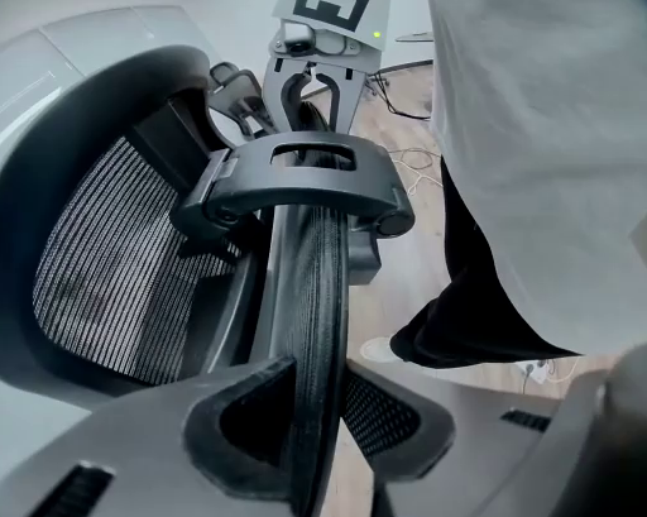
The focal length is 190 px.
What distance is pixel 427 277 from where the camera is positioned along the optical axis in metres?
0.84

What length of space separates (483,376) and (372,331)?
1.673ft

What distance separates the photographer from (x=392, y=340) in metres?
0.72

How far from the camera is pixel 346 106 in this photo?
169 mm

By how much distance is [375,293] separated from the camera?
90.3 centimetres

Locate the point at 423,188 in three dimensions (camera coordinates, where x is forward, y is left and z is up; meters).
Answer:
(1.081, -0.619, 0.435)

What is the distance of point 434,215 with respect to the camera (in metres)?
0.98

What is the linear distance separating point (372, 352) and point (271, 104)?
33.74 inches

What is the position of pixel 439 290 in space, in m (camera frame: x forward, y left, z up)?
(0.791, -0.528, -0.139)

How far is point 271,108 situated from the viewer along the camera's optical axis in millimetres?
174

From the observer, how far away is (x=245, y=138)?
155.7cm

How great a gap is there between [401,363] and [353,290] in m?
0.41

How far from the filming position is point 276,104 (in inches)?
6.67

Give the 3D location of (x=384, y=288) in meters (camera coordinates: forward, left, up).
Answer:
(0.897, -0.299, -0.146)

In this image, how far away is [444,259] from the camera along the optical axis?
0.85m
